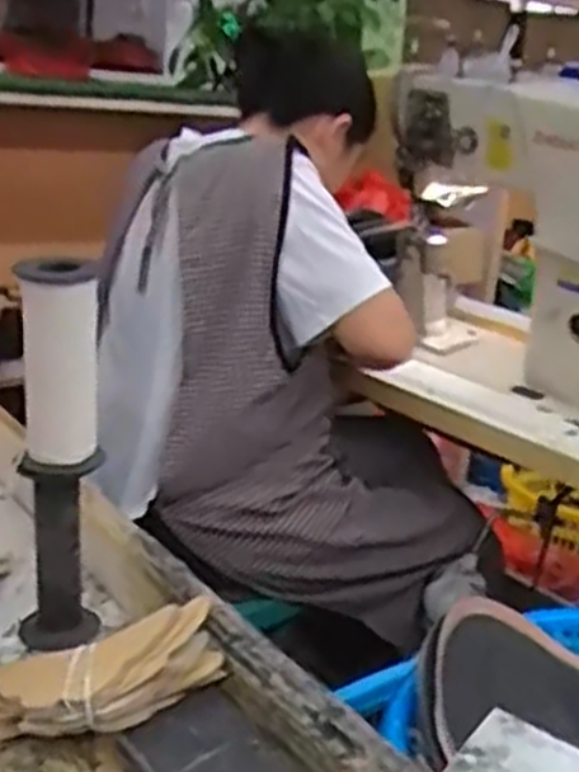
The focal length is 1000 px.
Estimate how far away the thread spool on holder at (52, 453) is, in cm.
72.3
